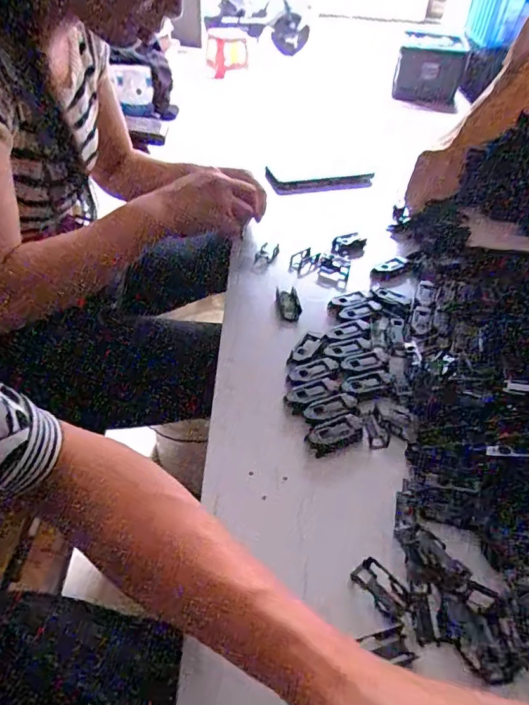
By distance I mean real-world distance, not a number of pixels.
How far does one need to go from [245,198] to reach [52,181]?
216 millimetres

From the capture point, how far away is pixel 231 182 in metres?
0.550

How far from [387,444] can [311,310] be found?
0.186m

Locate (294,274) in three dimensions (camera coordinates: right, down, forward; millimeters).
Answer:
(37, -97, 596)

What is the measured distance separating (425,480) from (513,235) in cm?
47.3

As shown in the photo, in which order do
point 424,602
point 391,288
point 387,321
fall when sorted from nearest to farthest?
1. point 424,602
2. point 387,321
3. point 391,288

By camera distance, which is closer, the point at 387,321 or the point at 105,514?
the point at 105,514

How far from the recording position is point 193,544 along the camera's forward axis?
9.99 inches

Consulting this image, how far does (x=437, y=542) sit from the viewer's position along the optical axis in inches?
13.11

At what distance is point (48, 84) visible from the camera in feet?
1.811

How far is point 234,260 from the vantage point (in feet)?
2.062

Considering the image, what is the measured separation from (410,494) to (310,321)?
21.7cm

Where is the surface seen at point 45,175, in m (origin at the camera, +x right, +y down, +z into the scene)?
(-0.240, -0.194, 0.526)

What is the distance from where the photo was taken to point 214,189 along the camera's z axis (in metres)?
0.546

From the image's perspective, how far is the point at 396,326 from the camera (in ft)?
1.667

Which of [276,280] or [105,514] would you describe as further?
[276,280]

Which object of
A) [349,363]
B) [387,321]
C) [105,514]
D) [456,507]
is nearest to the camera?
[105,514]

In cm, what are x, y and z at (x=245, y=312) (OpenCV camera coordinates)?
(-2.2, -4.7, 56.6)

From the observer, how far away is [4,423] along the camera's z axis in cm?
25.9

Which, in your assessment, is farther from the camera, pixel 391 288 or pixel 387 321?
pixel 391 288

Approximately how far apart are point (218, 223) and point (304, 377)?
0.228m

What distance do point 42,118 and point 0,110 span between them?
8.1cm

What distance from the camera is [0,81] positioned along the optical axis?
43.0cm
